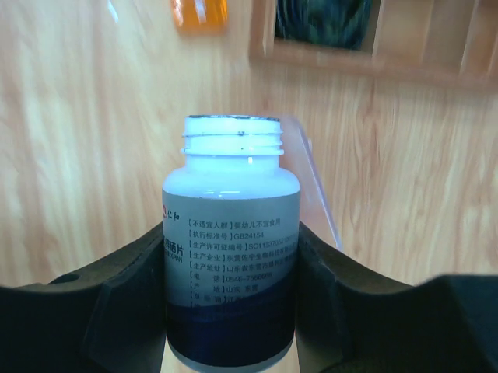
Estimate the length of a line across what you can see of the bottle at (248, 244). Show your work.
Actual size ≈ 4.4 cm
Edge pixels: (164, 244), (296, 244)
Apparent size = 296 − 164 = 132 px
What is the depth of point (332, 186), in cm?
29.9
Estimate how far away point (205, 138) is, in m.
0.093
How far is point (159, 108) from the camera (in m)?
0.248
